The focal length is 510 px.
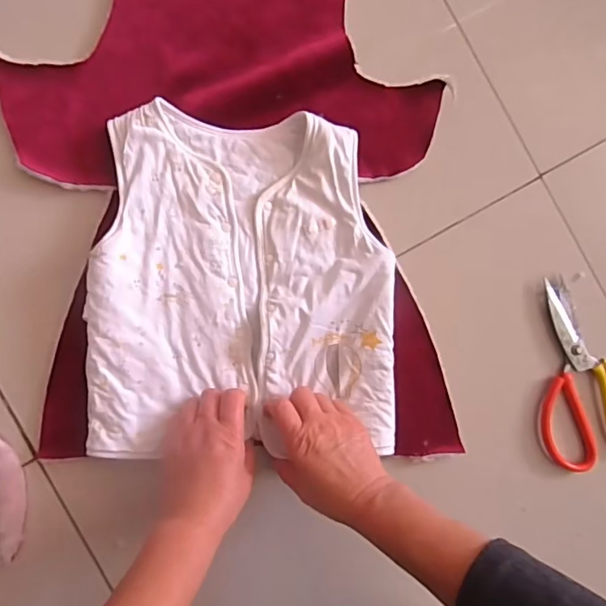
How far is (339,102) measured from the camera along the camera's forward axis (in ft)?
1.709

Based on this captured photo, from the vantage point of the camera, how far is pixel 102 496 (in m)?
0.503

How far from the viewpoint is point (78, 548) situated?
49.6 centimetres

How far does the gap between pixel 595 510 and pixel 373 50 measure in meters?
0.551

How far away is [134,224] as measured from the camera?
18.94 inches

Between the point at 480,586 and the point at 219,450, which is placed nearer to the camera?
the point at 480,586

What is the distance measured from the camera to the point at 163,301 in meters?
0.484

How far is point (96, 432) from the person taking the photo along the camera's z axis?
1.540 ft

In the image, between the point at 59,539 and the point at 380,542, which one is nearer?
the point at 380,542

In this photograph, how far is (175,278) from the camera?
1.600ft

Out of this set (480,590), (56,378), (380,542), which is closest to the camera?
(480,590)

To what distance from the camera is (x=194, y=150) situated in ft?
1.636

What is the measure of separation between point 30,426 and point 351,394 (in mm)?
314

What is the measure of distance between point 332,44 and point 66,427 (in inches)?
17.72

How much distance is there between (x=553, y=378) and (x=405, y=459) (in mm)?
178

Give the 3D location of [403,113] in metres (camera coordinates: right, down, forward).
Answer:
(0.103, -0.194, 0.520)

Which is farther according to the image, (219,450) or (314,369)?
(314,369)

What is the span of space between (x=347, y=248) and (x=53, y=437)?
13.29 inches

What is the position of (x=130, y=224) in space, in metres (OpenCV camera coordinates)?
(-0.163, -0.074, 0.479)

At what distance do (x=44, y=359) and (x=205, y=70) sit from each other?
0.322m

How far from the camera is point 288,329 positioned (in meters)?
0.485

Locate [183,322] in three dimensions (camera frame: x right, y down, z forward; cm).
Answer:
(-11.4, 1.8, 48.7)

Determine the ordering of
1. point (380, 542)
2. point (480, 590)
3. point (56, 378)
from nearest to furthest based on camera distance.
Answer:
1. point (480, 590)
2. point (380, 542)
3. point (56, 378)
